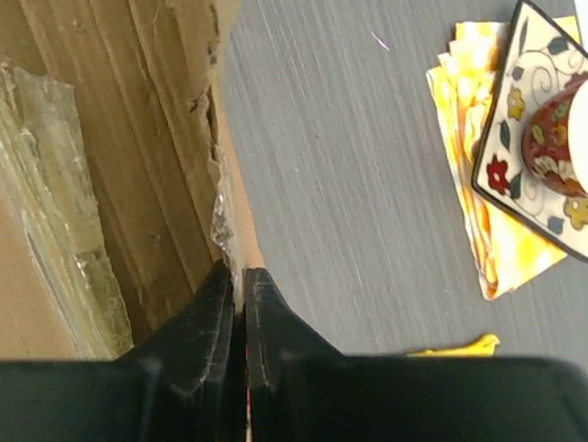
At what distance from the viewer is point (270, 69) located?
38.8cm

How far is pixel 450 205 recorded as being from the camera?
1.645 ft

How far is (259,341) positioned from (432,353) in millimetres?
427

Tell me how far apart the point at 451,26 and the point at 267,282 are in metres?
0.457

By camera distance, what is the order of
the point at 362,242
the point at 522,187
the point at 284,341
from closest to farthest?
the point at 284,341, the point at 362,242, the point at 522,187

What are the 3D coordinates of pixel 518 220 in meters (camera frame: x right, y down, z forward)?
(0.218, -0.001, 0.520)

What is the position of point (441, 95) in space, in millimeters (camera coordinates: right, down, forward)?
(137, -117, 492)

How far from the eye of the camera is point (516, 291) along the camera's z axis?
0.558 metres

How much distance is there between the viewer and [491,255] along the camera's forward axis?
50.7 cm

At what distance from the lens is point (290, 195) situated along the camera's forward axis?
39.7 centimetres

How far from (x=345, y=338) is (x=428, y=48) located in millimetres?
276

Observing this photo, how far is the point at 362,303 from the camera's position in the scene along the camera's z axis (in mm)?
438

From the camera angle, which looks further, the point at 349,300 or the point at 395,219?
the point at 395,219

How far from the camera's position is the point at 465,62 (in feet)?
1.635

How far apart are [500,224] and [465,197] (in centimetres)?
4.1

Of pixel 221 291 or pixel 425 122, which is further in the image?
pixel 425 122

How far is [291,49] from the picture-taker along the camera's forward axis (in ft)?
1.311

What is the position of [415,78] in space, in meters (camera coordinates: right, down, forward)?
(0.109, -0.130, 0.477)

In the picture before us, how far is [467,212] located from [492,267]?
58 mm

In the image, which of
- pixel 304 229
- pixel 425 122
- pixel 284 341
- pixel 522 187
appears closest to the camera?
pixel 284 341

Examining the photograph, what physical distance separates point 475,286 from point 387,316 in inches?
4.73

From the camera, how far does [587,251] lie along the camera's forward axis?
1.917ft

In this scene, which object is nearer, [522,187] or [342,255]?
[342,255]
